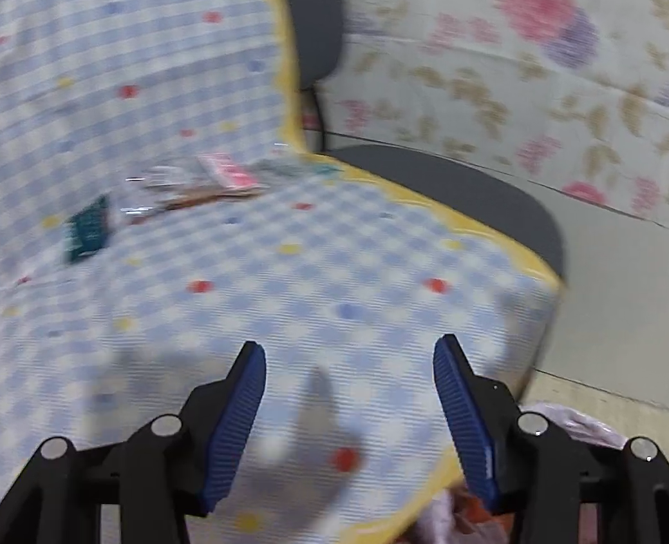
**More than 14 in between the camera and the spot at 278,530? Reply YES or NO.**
NO

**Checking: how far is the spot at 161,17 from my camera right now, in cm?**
33.6 cm

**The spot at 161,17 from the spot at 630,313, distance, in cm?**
84.8 cm

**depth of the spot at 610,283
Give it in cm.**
57.4 cm

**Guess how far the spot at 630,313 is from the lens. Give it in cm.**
58.1 cm

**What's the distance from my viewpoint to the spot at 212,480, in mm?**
68 mm

